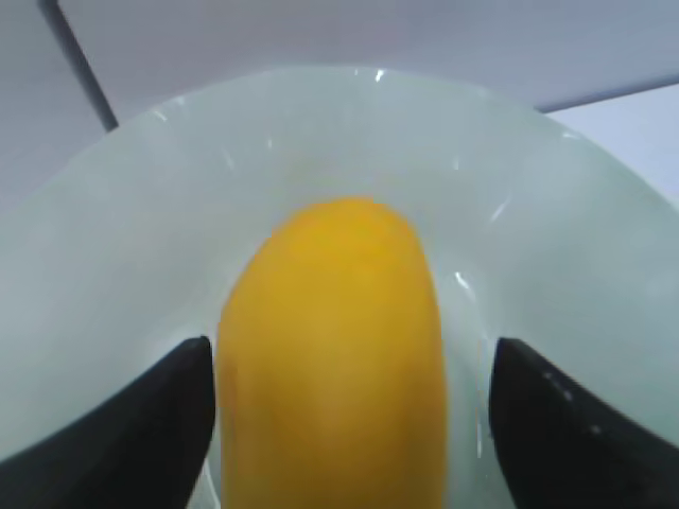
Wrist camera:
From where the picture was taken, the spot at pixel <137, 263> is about 15.9 cm away.
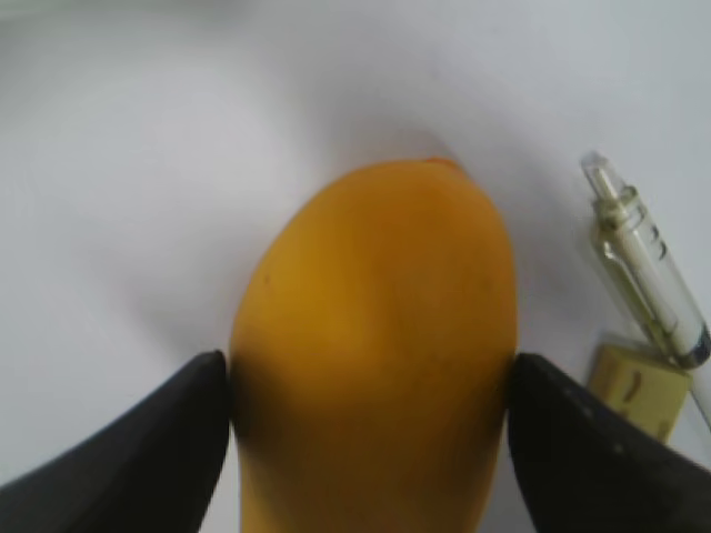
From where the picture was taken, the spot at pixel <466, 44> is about 13.9 cm away.
